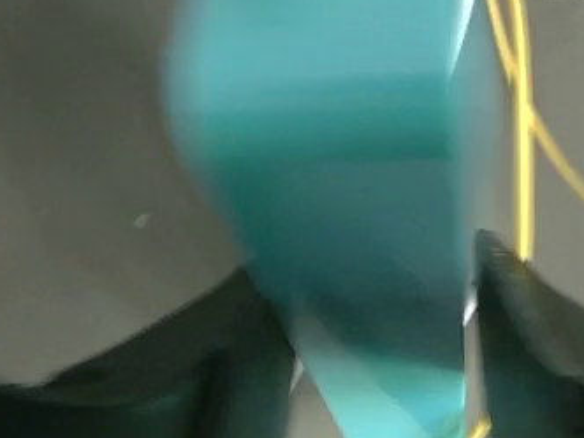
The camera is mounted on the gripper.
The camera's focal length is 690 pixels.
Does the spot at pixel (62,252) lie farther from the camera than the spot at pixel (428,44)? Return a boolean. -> True
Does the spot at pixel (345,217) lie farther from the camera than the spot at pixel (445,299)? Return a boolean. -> False
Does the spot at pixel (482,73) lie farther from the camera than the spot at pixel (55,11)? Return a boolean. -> True
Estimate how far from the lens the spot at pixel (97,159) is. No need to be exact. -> 0.16m.
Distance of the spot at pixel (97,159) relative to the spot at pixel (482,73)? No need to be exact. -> 0.14m.
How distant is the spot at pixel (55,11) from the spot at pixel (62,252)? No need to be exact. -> 0.05m.
